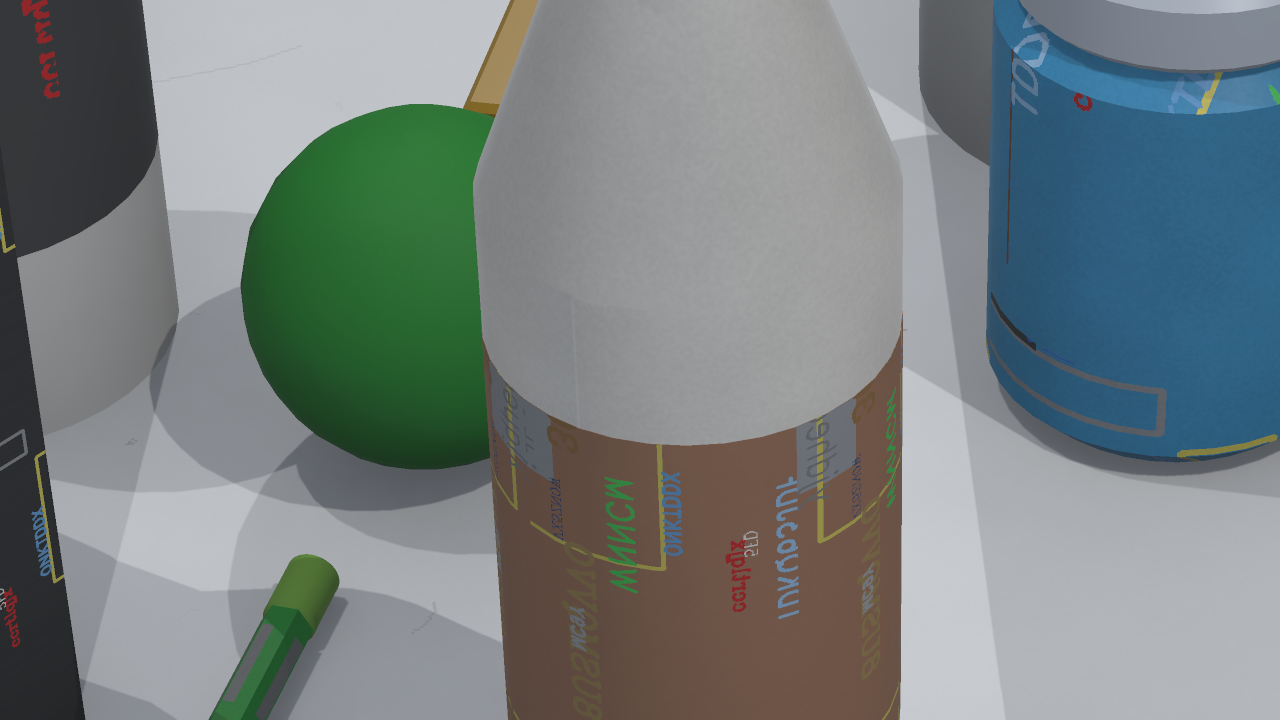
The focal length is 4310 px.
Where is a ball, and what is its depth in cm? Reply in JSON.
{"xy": [376, 287], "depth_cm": 72.9}
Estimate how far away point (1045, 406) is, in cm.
76.4
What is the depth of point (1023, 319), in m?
0.759
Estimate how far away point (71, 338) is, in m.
0.775
